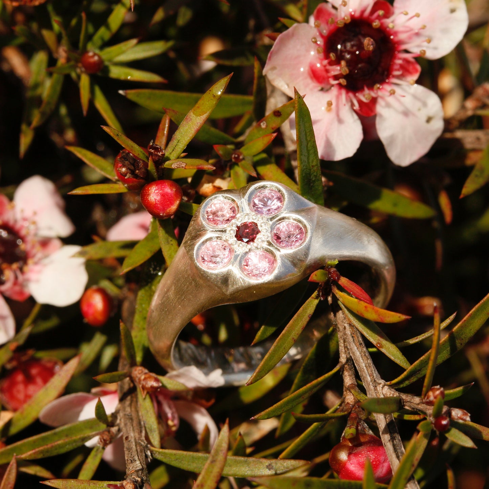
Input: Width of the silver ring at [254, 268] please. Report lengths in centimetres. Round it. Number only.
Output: 2
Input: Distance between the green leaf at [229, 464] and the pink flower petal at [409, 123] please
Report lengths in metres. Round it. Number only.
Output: 0.04
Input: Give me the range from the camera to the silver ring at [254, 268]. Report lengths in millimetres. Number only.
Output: 60
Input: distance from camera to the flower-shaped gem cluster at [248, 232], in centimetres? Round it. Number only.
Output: 6
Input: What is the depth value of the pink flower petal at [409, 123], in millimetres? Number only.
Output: 74
